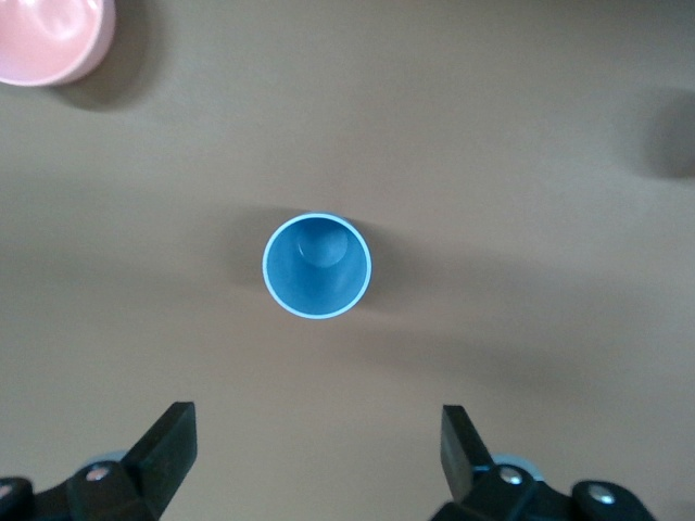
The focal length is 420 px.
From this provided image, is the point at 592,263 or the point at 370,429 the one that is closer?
the point at 592,263

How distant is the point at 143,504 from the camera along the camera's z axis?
0.287 feet

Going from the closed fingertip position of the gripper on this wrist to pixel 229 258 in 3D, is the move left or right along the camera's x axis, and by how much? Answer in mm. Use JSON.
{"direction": "left", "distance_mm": 108}

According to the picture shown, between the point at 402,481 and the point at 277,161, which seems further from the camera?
the point at 402,481

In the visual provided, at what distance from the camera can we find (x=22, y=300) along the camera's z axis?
427 mm

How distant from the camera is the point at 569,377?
1.431 ft

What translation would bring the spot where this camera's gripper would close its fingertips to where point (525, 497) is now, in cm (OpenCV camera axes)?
(5.1, -0.5, -6.8)

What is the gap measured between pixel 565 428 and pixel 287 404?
0.301 meters

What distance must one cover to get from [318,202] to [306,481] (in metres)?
0.312

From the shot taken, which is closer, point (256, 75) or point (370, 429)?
point (256, 75)

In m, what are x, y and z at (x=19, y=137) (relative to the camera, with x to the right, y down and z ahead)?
(-0.311, -0.117, 0.390)

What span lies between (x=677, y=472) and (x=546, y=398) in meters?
0.176

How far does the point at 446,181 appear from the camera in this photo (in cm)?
39.4

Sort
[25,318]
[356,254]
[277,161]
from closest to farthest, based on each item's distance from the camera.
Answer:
[356,254], [277,161], [25,318]

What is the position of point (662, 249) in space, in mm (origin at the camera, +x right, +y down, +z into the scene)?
(304, -13, 405)

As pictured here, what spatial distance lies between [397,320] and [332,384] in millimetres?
98

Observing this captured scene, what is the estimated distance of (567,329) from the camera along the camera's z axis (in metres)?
0.425

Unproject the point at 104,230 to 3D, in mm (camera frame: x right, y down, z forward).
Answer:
(-241, -31, 409)

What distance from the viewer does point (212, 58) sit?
37.2 cm

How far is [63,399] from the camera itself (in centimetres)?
45.2

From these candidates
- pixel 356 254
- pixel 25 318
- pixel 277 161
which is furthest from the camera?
pixel 25 318

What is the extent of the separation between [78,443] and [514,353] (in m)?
0.485

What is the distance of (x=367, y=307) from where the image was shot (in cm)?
42.3

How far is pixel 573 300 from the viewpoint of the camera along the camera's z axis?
41.8 centimetres

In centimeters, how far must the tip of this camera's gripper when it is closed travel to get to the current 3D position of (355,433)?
31.8

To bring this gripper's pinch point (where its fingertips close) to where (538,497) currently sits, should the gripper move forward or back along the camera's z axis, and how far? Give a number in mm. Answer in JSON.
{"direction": "back", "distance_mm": 65}

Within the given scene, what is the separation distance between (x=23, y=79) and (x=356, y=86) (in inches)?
10.64
